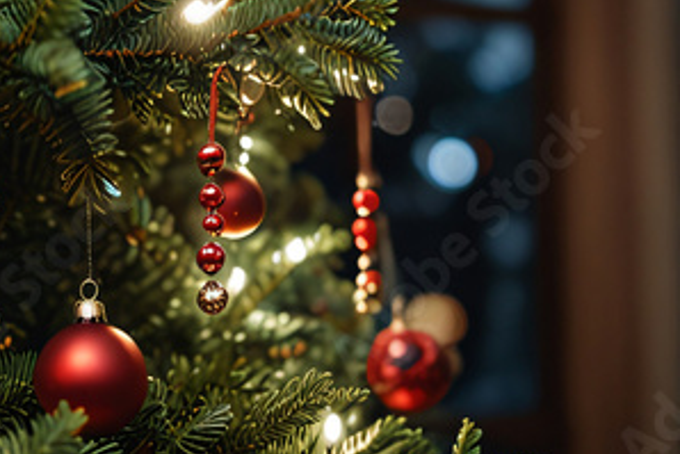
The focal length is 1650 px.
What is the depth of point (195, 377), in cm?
70.5
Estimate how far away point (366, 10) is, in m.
0.640
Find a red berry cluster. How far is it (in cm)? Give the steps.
Position in the image: (213, 227)
Edges: (211, 144), (213, 313)
Apparent size = √((213 − 211)² + (313 − 144)²) = 169 px
Physical size ≈ 6.7 cm
Distance = focal length × physical size ÷ apparent size = 1650 × 6.7 ÷ 169 = 65.4 cm
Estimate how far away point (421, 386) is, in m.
0.816
